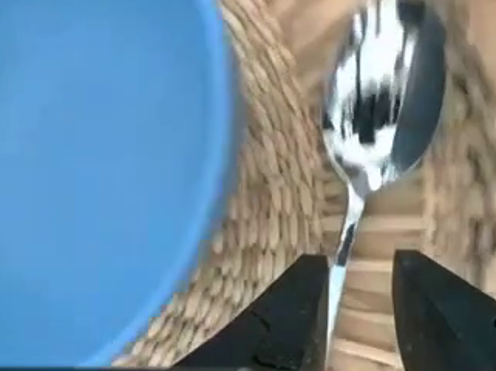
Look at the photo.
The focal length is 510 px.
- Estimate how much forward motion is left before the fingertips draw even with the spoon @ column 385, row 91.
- The spoon @ column 385, row 91: 6.3 cm.
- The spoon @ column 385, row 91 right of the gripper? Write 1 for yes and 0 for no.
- 1
